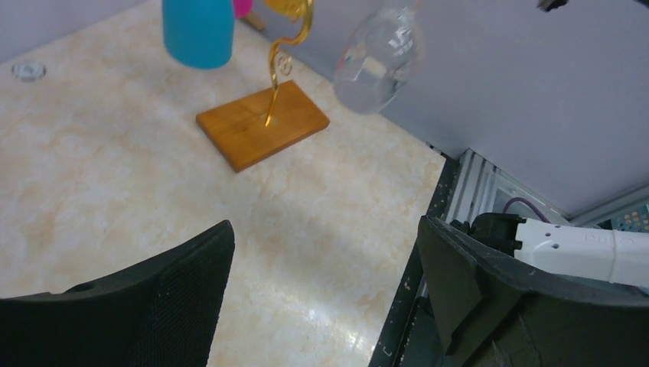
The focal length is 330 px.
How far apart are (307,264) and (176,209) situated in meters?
0.208

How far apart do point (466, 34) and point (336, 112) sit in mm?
284

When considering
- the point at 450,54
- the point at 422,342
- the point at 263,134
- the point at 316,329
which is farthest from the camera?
the point at 450,54

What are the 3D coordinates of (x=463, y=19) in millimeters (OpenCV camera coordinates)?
(241, -296, 591)

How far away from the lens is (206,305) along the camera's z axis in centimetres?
11.2

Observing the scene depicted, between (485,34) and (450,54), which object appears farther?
(450,54)

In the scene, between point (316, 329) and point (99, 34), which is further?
point (99, 34)

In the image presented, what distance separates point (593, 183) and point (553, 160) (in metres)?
0.092

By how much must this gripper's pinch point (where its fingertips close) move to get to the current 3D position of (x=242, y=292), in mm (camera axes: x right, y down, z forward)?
(-119, 130, 302)

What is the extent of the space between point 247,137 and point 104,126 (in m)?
0.215

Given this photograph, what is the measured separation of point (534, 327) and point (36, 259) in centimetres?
51.3

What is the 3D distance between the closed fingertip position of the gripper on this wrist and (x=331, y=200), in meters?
0.425

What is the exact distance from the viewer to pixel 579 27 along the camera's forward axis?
523 millimetres

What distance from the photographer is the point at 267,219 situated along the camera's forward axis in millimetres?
518

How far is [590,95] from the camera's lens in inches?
22.79

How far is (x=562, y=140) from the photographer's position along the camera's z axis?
2.155ft

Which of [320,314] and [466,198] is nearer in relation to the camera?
[320,314]

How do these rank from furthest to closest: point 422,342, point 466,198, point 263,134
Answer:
1. point 466,198
2. point 263,134
3. point 422,342

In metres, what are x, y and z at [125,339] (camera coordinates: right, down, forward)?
(-0.042, 0.032, 0.067)

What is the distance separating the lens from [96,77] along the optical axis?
541 millimetres

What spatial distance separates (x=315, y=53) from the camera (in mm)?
751

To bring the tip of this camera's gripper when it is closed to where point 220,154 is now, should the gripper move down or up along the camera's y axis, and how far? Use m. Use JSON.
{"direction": "up", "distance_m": 0.067}

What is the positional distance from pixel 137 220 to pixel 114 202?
0.134ft

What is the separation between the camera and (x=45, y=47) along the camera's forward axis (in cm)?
53.9

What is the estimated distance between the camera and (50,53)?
53.5 centimetres

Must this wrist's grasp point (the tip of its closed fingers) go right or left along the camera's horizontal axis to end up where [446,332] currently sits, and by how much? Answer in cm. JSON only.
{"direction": "right", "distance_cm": 4.1}

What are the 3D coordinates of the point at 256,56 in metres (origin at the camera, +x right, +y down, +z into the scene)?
(-0.155, -0.268, 0.693)
